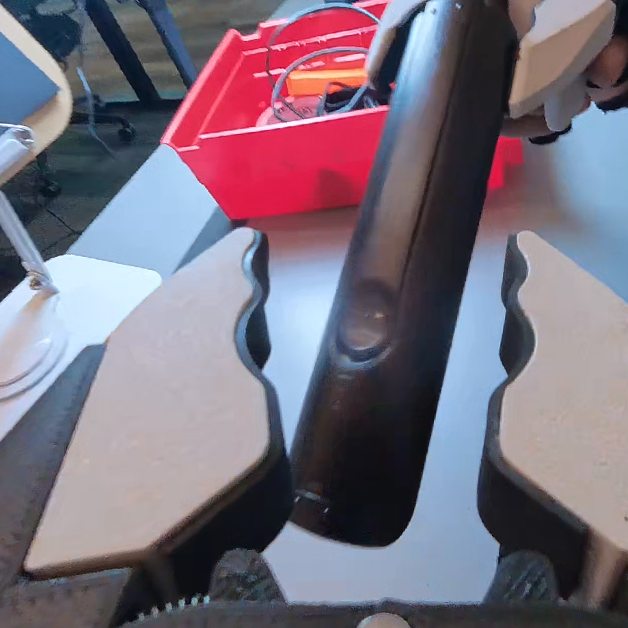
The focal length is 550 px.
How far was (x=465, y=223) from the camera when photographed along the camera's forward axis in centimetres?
16.0

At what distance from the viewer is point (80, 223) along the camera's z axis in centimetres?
205.4

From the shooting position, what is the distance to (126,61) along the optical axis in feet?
7.836

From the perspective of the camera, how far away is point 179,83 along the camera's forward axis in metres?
2.639

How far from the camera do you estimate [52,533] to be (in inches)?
2.75

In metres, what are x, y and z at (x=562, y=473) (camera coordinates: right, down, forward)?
(0.032, 0.020, 0.068)

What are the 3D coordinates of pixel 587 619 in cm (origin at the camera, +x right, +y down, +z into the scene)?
(2.6, 2.9, 5.2)

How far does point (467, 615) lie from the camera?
0.054 metres

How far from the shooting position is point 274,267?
1.602 ft

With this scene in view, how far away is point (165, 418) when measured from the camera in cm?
8.2

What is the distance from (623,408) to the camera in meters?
0.076

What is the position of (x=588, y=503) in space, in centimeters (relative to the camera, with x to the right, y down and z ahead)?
(3.4, 2.3, 6.5)
